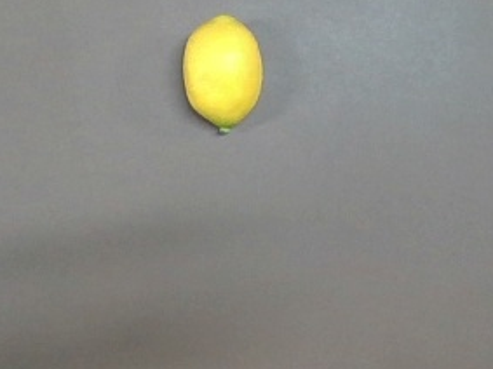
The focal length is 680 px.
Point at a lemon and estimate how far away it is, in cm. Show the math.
Location: (222, 65)
Endpoints: (222, 14), (222, 131)
Apparent span = 131 - 14 = 117 px
Real span ≈ 9.2 cm
Depth = focal length * real span / apparent span = 680 * 9.2 / 117 = 53.5 cm
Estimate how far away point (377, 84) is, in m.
0.58
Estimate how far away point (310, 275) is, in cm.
61.3
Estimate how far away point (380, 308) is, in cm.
61.7
